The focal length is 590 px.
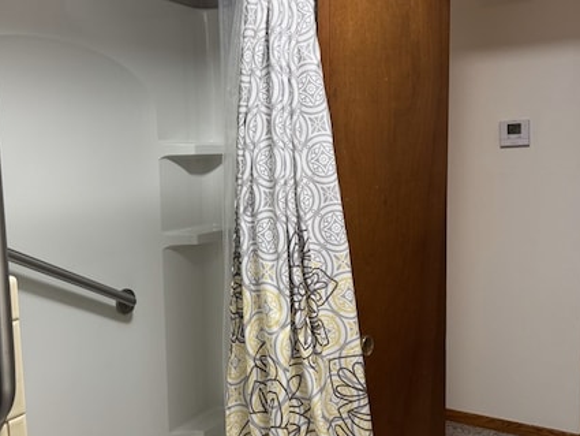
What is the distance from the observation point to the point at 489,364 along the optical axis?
2.68 metres

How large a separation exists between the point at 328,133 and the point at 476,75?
1.58 metres

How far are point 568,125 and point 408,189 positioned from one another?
126cm

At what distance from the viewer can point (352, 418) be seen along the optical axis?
49.7 inches

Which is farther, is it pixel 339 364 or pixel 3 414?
pixel 339 364

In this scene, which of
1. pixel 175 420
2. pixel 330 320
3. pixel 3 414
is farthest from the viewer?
pixel 175 420

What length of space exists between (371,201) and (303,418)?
499mm

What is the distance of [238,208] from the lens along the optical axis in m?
1.31

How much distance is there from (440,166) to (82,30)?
3.57 ft

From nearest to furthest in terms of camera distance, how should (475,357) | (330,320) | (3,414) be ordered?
(3,414), (330,320), (475,357)

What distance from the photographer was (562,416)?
2.56 metres

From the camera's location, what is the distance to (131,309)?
6.19 feet

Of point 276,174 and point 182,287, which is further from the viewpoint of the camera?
point 182,287

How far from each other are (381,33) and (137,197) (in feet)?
3.09

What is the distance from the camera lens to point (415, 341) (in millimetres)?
1570

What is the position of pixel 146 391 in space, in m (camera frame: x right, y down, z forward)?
(-0.49, 0.59, 1.98)

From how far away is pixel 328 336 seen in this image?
1.25 m

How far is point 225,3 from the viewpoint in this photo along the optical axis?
4.76 feet

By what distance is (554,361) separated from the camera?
2.55 m

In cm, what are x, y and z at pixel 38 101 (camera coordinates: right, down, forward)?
(-69, -32, 156)

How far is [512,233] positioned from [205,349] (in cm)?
137

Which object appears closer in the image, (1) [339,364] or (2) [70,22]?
(1) [339,364]

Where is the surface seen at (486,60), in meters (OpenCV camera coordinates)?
(0.82, -0.66, 2.57)
